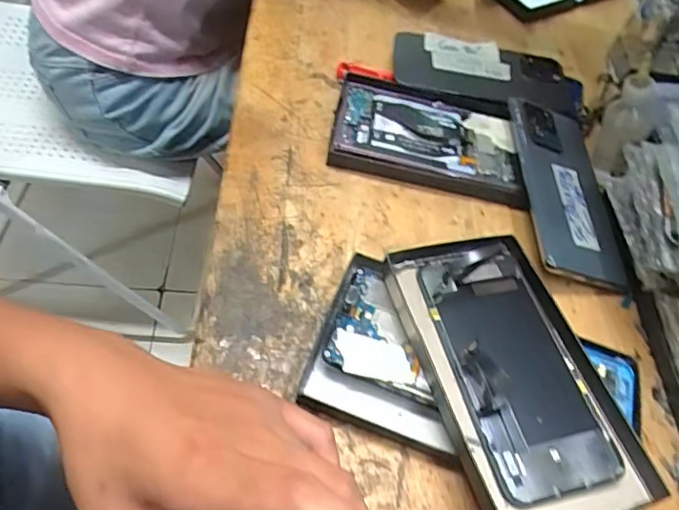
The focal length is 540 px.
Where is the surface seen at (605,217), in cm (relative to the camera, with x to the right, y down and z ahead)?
(19.5, -2.7, 39.7)

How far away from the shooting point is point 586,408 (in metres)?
0.296

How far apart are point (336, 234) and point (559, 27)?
0.361 meters

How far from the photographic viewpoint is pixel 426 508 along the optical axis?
0.280 m

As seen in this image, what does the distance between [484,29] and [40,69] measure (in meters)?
0.492

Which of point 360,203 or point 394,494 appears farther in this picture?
point 360,203

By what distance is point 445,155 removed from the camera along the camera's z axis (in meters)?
0.402

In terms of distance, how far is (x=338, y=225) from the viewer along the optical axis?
0.373 metres

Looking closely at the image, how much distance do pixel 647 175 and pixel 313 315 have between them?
0.224 m

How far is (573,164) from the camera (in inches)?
16.10

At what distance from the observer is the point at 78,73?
1.996 ft

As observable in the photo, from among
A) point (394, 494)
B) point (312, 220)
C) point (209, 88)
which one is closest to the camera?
point (394, 494)

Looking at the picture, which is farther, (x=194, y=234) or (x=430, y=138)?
(x=194, y=234)

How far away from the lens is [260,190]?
1.239ft

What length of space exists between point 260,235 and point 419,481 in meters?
0.178

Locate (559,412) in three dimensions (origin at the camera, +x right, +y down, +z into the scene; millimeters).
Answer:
(119, 85, 293)

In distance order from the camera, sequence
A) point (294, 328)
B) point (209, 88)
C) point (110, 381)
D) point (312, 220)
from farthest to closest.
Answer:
point (209, 88)
point (312, 220)
point (294, 328)
point (110, 381)

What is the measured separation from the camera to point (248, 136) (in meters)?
0.398

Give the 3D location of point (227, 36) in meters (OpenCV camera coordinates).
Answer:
(-0.134, -0.261, 0.648)

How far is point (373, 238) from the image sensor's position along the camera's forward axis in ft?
1.213

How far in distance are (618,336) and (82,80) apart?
1.951 feet

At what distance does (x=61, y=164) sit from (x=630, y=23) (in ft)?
2.203
